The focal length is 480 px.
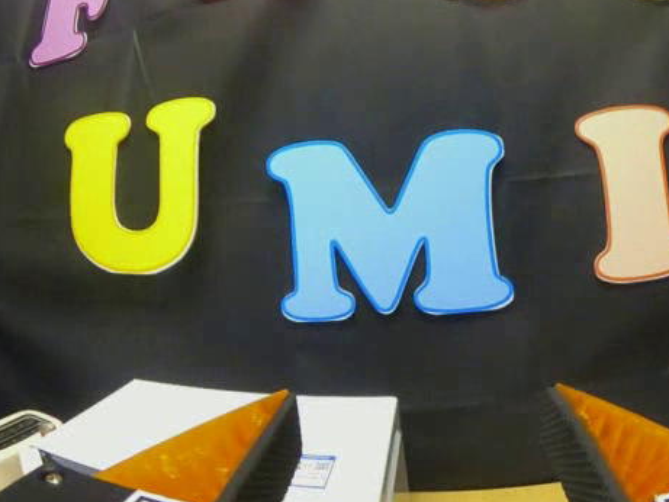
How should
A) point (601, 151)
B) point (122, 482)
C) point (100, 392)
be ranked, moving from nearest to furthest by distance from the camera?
point (122, 482), point (601, 151), point (100, 392)

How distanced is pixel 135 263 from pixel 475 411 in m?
0.60

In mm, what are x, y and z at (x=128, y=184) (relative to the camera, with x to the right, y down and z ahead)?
(-352, -115, 725)

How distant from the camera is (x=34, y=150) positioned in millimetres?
756

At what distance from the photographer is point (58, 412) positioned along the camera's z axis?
0.80 m

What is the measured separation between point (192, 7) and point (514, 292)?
0.76 metres

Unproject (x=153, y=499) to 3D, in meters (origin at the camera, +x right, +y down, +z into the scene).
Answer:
(-0.042, 0.061, 0.082)

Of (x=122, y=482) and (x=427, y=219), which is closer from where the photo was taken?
(x=122, y=482)

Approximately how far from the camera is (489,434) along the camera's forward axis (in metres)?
0.66

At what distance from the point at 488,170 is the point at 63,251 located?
75.1 cm

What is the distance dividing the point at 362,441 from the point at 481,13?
70.9 centimetres

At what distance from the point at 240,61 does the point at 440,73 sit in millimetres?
318

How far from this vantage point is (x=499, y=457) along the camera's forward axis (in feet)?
2.17

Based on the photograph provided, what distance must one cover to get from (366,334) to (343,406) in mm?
139

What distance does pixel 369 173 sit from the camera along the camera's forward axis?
2.186 ft

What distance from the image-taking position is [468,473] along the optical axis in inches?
26.44

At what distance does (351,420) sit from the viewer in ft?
1.80

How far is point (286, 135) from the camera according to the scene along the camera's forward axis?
2.230 ft

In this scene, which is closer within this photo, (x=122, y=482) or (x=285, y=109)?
(x=122, y=482)

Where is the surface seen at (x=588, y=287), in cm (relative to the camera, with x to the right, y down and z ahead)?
(37.5, 7.1, 61.9)

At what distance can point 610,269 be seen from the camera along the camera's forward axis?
609 mm

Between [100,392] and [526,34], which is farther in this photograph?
[100,392]

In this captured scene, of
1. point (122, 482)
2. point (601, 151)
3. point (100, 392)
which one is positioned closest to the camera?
point (122, 482)
